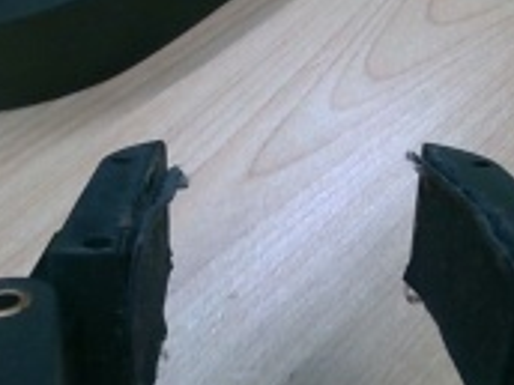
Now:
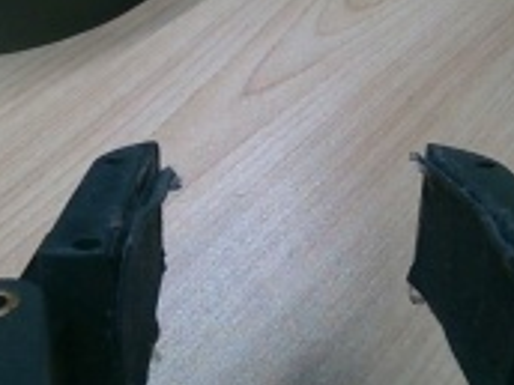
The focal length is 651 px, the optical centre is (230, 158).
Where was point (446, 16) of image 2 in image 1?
[476, 92]
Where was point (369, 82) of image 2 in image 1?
[387, 167]
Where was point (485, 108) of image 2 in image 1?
out of view
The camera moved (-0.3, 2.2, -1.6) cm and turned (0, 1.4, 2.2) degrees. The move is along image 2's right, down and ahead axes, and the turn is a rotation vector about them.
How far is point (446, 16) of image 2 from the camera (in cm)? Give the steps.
In image 1: (476, 92)
Lens distortion: small
Corrected for the turn = (476, 92) rotated by (0, -1.4, -2.2) degrees = (455, 84)
Parallax in y = 84 − 16 = 68 px
Pixels from centre = 84 − 158 = -74 px
Depth = (focal length × move down − pixels from centre × move ahead) ÷ parallax = (651 × 2.2 − (-74) × (-1.6)) ÷ 68 = (1432.2 − 118.4) ÷ 68 = 1313.8 ÷ 68 = 19.3 cm
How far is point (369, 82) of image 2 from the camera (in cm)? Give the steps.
In image 1: (387, 167)
Lens distortion: small
Corrected for the turn = (387, 167) rotated by (0, -1.4, -2.2) degrees = (370, 161)
Parallax in y = 161 − 82 = 79 px
Pixels from centre = 161 − 158 = 3 px
Depth = (focal length × move down − pixels from centre × move ahead) ÷ parallax = (651 × 2.2 − 3 × (-1.6)) ÷ 79 = (1432.2 − (-4.8)) ÷ 79 = 1437 ÷ 79 = 18.2 cm
